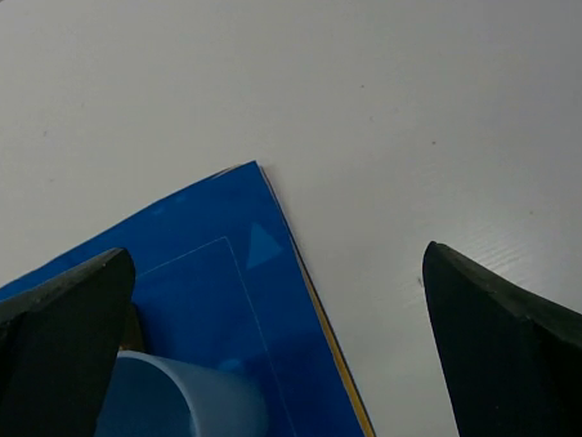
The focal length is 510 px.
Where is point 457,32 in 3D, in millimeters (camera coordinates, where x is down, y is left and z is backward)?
(-142, -128, -381)

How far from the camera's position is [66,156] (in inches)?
18.07

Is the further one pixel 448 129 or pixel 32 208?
pixel 32 208

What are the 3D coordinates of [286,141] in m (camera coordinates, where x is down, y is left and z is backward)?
(-0.061, 0.004, -0.399)

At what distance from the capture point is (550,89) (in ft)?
1.148

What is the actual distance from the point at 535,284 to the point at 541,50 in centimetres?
16.9

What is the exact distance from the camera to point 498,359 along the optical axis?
92 millimetres

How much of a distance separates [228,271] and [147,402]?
11.2cm

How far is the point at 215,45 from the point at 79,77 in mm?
142

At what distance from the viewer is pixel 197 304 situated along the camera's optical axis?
37.9 centimetres

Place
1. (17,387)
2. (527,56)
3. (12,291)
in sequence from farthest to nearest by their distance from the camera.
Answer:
(12,291), (527,56), (17,387)

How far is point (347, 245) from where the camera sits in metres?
0.364

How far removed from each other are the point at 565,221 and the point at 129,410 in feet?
0.952

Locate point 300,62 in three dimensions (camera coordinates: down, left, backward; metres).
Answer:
(-0.129, -0.008, -0.414)

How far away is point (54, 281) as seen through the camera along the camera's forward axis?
0.115m

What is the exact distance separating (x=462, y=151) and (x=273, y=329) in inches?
7.18

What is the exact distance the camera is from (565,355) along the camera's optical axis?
0.070 m

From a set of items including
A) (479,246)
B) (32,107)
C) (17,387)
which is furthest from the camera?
(32,107)

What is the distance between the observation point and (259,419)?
322mm

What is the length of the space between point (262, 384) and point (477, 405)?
26.2 cm

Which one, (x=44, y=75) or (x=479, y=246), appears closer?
(x=479, y=246)

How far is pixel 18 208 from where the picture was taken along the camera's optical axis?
459mm

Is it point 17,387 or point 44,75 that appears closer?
point 17,387
